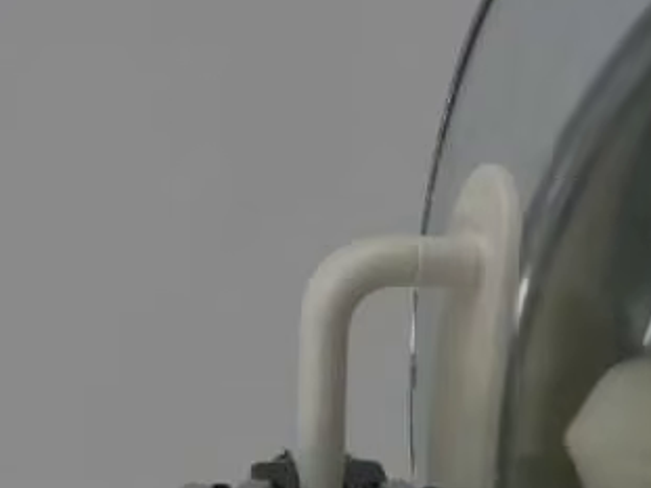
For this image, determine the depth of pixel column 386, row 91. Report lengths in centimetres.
About 50.2cm
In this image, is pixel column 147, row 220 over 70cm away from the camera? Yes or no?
No
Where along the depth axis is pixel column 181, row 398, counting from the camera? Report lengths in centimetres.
About 51.8cm
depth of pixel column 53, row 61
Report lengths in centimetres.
About 48.6cm
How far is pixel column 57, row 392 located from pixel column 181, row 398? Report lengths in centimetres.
About 9.5cm
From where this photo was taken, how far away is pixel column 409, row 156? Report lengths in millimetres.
About 509mm
